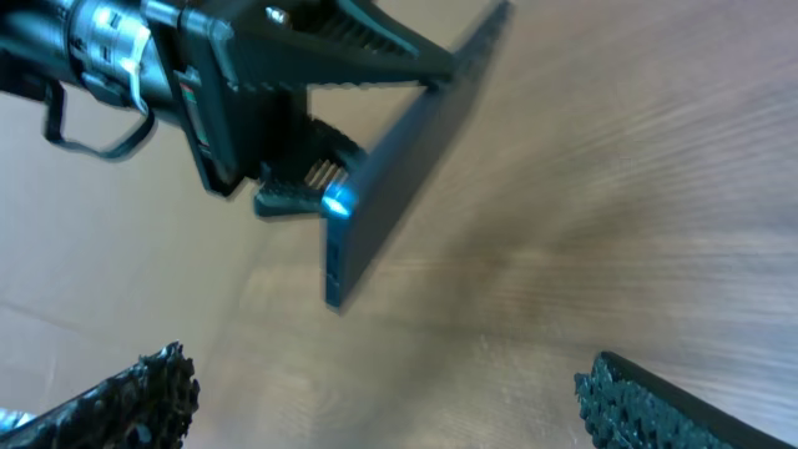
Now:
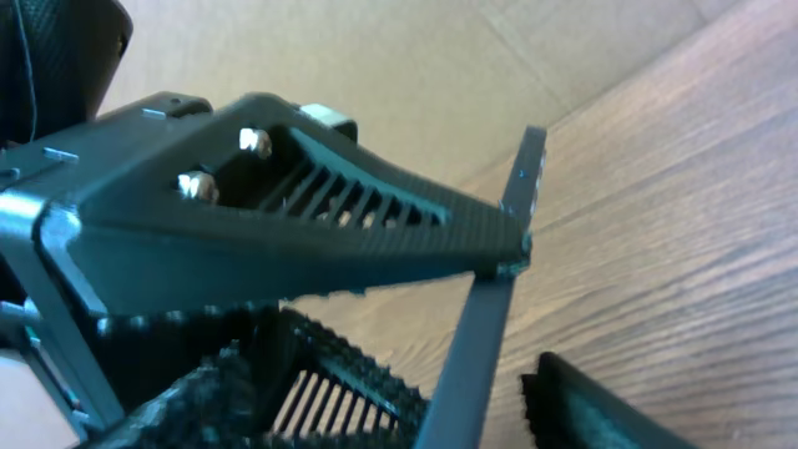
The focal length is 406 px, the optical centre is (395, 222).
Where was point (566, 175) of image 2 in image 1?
[565, 37]
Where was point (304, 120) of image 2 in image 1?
moved
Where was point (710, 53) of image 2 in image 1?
out of view
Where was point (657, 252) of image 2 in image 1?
[616, 107]
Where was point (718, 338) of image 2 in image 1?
[634, 170]
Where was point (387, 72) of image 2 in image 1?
out of view
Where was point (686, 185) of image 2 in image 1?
[657, 51]
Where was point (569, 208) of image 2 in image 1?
[559, 69]
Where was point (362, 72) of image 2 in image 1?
out of view
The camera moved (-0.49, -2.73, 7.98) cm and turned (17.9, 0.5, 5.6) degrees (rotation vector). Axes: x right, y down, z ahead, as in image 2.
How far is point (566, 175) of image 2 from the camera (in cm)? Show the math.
Same point in image 1: (565, 37)
Lens distortion: small
Corrected for the turn = (565, 37) rotated by (-17.9, -0.5, -5.6) degrees = (535, 162)
Disparity in x = 535 - 566 = -31 px
Pixels from centre = 535 - 395 = 140 px
Depth = (focal length · move right - pixels from centre · move ahead) / disparity = (406 · (-0.49) - 140 · 7.98) / (-31) = (-198.94 - 1117.2) / (-31) = -1316.14 / (-31) = 42.5 cm
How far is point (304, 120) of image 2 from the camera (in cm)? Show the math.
Same point in image 1: it moved, so can't triangulate
Depth ≈ 10.1 cm
